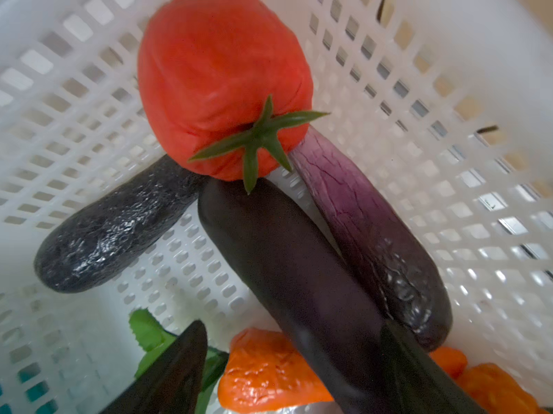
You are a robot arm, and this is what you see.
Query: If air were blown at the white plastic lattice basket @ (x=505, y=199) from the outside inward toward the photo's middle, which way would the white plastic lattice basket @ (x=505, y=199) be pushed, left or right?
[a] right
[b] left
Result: b
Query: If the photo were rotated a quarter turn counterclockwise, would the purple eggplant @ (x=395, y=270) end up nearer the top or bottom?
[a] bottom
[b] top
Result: b
